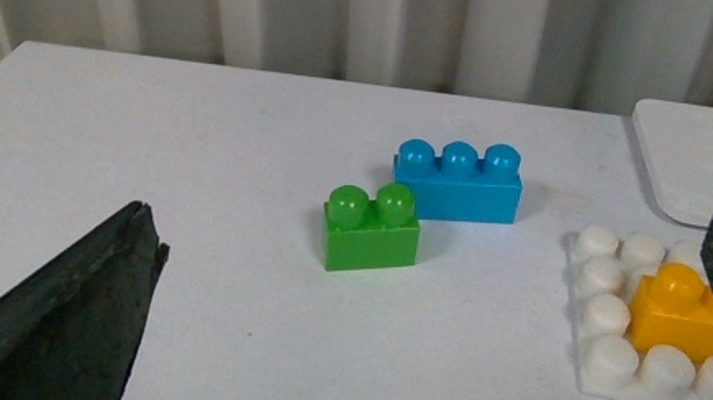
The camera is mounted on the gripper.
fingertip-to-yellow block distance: 338mm
